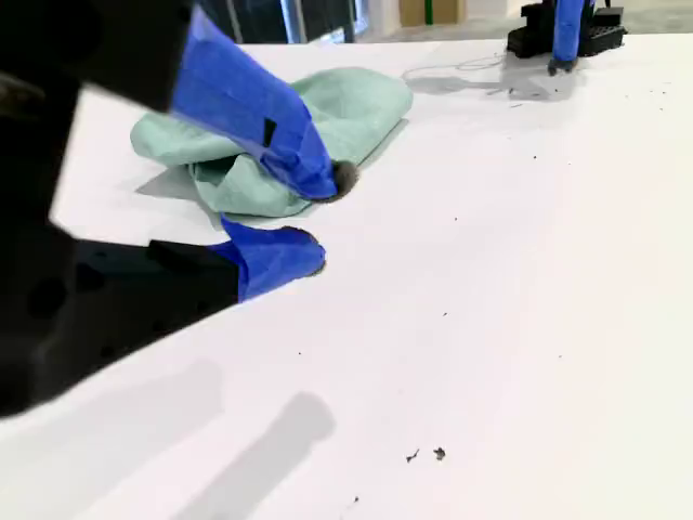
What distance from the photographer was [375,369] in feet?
0.512

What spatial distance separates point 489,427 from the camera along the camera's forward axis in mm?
135

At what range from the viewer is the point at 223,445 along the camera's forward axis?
137 millimetres

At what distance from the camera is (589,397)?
14.1 cm

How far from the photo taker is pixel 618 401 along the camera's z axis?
0.140 m

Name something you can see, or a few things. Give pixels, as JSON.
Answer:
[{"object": "pale green cloth", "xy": [363, 108]}]

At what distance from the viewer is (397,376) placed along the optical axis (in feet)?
0.502

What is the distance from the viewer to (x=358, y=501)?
0.121 meters

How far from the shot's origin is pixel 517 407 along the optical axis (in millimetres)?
140

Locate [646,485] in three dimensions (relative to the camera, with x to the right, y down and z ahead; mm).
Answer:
(68, 64, 119)

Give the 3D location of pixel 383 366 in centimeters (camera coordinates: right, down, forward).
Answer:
(0.4, 4.3, 15.7)
